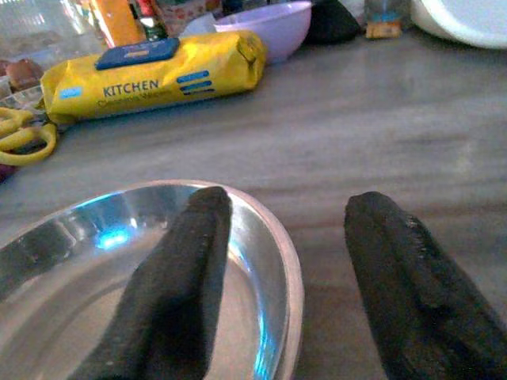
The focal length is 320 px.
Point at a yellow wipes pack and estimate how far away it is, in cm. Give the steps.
Pixel: (155, 75)
Edges: (43, 95), (265, 54)
Size in the image = sqrt((265 - 43)^2 + (95 - 54)^2) = 226 px
True size ≈ 24.6 cm
Depth = focal length * true size / size in the image = 320 * 24.6 / 226 = 34.8 cm
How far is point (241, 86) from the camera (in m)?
0.329
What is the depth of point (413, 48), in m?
0.372
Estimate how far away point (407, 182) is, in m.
0.185
